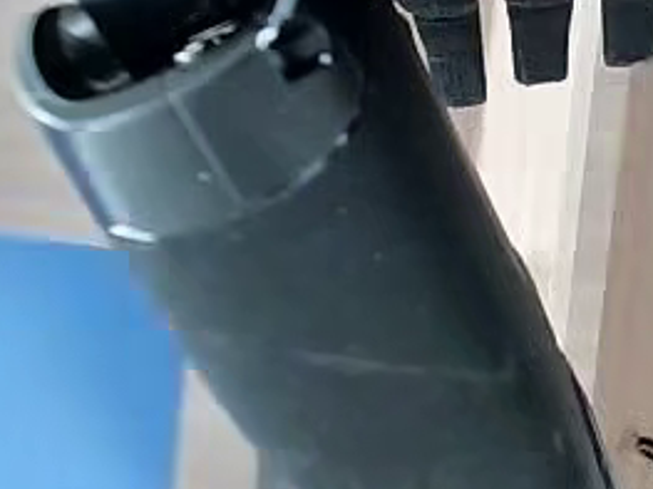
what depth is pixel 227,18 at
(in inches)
2.4 inches
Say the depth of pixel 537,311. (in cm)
7.6 centimetres
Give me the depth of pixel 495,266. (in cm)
7.1 centimetres
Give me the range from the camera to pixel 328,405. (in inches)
2.8 inches
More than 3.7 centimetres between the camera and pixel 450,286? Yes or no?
yes
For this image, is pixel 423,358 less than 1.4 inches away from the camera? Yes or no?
no
